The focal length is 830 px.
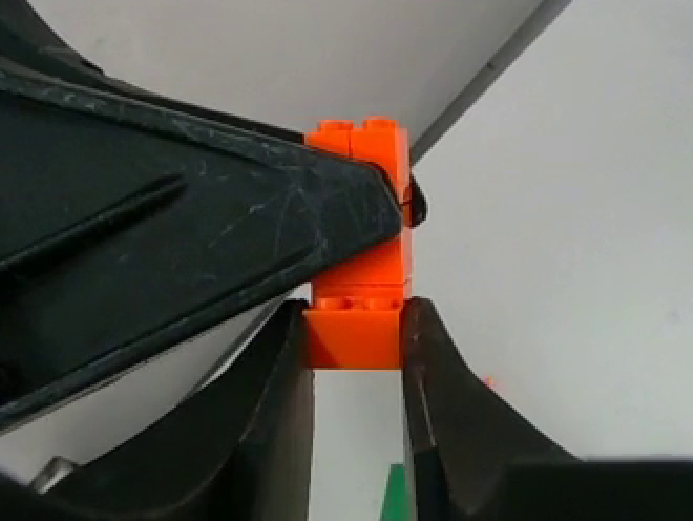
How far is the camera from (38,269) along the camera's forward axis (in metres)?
0.142

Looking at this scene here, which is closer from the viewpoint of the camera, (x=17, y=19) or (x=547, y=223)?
(x=17, y=19)

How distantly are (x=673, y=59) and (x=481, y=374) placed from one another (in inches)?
8.62

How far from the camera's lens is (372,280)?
0.442 feet

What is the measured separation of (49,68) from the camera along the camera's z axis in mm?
171

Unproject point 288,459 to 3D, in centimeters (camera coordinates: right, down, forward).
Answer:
(-0.6, 2.3, 9.7)

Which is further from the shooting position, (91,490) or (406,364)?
(406,364)

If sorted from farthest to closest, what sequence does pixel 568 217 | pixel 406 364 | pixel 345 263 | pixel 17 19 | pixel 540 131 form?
1. pixel 540 131
2. pixel 568 217
3. pixel 17 19
4. pixel 345 263
5. pixel 406 364

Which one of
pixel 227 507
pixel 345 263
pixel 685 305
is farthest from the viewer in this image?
pixel 685 305

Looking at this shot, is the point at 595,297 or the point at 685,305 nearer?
the point at 685,305

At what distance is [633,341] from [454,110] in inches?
13.16

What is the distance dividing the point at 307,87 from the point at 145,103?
0.516 m

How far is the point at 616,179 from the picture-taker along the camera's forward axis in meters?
0.466

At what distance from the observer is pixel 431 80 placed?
0.681m

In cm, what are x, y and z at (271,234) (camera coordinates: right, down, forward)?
(-1.2, -0.4, 13.4)

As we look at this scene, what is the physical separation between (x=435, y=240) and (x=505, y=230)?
2.19 inches

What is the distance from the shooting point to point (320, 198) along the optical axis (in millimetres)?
132

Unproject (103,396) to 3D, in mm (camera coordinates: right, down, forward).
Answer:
(-206, 115, 727)

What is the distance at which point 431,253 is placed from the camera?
54.5 centimetres

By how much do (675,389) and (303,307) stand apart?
297 millimetres

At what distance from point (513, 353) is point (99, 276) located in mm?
346

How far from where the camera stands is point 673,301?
15.87 inches

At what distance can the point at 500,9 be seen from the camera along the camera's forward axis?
671 mm
